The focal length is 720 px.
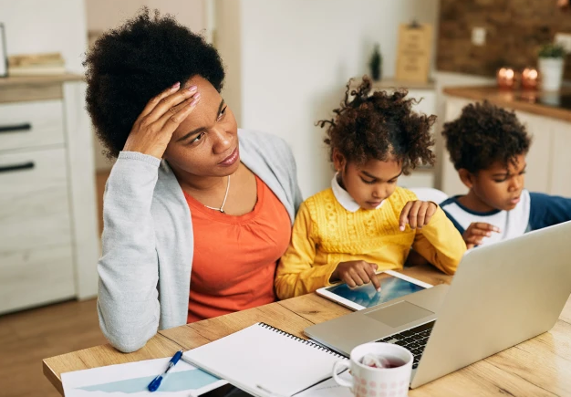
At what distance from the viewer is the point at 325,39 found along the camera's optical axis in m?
4.56

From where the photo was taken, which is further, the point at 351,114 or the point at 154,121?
the point at 351,114

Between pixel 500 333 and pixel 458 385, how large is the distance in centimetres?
14

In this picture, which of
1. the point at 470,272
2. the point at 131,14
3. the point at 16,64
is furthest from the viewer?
the point at 131,14

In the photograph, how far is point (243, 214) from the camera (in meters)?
1.65

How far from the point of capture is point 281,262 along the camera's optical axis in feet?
5.57

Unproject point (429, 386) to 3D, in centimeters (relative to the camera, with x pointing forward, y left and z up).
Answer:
(111, -22, -29)

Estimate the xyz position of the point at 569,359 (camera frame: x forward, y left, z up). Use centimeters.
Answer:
(120, -48, -27)

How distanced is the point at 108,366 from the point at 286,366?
11.8 inches

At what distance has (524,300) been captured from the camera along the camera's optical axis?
1.19 meters

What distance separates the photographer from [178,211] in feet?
4.99

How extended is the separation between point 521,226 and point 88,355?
3.85 feet

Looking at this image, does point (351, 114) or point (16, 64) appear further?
point (16, 64)

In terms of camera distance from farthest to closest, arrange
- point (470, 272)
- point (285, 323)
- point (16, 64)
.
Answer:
1. point (16, 64)
2. point (285, 323)
3. point (470, 272)

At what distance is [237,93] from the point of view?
14.5 feet

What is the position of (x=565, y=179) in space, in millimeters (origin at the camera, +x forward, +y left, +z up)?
(3334, -1322, 90)

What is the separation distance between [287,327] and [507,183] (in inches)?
30.7

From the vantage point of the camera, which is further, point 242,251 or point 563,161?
point 563,161

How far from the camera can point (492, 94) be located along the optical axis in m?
3.84

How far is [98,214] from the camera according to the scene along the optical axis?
4.83 meters

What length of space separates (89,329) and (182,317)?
176 cm

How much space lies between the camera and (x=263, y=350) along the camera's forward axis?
3.98 ft

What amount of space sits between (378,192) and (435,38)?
3525 millimetres
